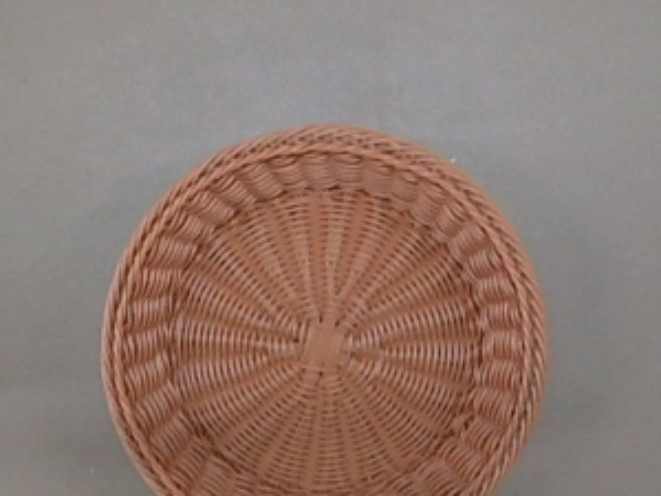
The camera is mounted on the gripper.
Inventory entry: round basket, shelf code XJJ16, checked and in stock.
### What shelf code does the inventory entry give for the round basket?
The shelf code given is XJJ16.

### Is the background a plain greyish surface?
Yes, it's plain and greyish.

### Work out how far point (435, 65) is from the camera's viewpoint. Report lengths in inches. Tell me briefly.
Approximately 24.1 in.

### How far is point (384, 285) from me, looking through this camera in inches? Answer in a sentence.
I'd say 23.5 in.

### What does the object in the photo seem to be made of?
It seems to be made of woven wicker or a wicker-like plastic.

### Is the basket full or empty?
The basket is empty.

